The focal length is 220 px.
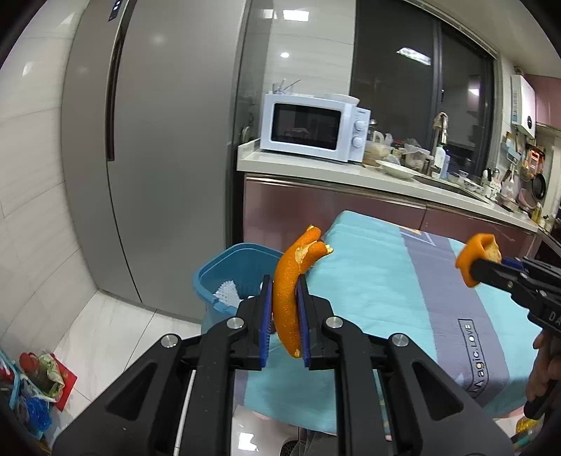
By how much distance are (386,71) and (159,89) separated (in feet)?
4.543

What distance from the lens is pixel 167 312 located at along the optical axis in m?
1.044

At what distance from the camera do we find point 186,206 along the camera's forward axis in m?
0.743

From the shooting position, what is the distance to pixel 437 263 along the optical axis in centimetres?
41.5

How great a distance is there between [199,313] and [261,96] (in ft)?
3.904

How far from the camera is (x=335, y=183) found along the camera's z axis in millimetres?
774

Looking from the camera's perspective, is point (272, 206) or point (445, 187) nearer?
point (272, 206)

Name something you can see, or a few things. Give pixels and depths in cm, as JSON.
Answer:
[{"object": "counter", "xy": [315, 168], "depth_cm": 74.6}, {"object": "blue plastic bin", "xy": [228, 270], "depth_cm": 50.0}, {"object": "grey fridge", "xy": [151, 140], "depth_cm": 62.0}, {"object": "white microwave", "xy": [311, 126], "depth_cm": 84.5}]

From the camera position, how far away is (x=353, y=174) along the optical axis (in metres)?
0.743

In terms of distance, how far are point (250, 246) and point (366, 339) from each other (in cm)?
49.4

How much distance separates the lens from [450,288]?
1.091ft

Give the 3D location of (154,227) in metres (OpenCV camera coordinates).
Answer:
(-0.534, 0.001, 0.784)

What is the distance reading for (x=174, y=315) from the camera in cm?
104.7

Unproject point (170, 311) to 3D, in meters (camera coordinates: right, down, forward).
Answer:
(-0.628, 0.470, 1.023)

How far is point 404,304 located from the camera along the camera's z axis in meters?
0.301

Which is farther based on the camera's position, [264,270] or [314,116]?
[314,116]

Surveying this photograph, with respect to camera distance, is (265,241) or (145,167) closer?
(145,167)

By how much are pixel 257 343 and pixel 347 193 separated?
76.2cm
